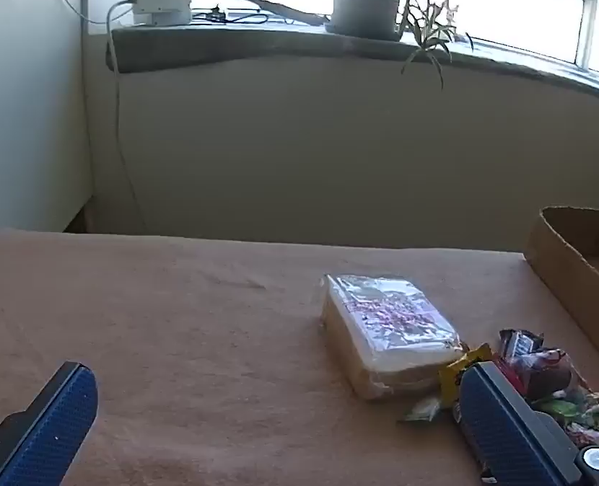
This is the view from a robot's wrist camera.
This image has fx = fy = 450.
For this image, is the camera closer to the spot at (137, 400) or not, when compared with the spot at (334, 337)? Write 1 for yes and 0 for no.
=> 1
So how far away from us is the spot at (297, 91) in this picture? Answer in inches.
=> roughly 29.5 inches
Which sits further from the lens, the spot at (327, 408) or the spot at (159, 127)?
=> the spot at (159, 127)
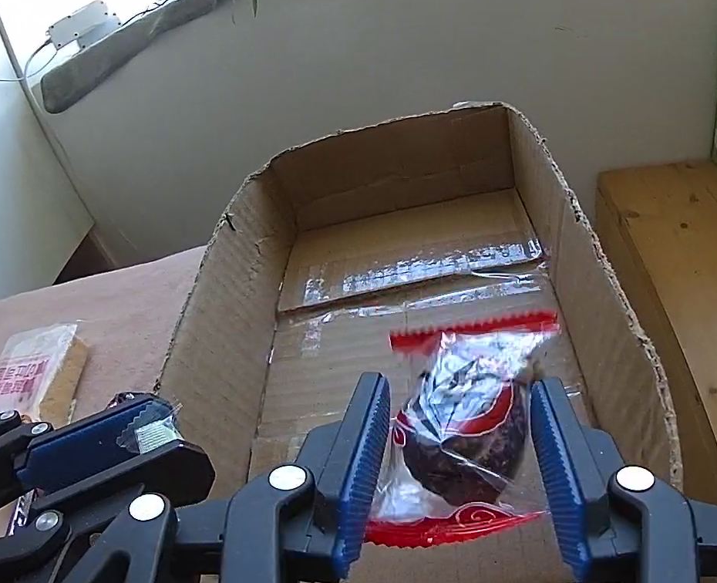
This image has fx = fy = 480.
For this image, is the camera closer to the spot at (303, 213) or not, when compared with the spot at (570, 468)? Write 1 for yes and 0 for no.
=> 0
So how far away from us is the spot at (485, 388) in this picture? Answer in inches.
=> roughly 4.0 inches
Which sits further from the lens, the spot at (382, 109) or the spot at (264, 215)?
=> the spot at (382, 109)
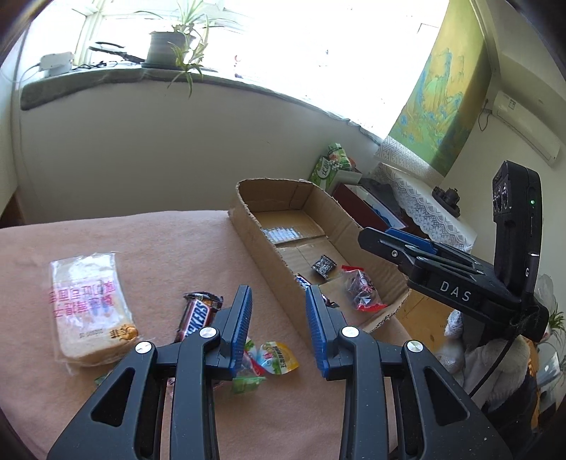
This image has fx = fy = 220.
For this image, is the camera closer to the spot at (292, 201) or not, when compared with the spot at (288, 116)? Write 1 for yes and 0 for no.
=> 1
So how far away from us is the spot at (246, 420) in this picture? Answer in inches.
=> roughly 5.4 inches
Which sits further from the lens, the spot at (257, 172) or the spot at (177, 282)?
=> the spot at (257, 172)
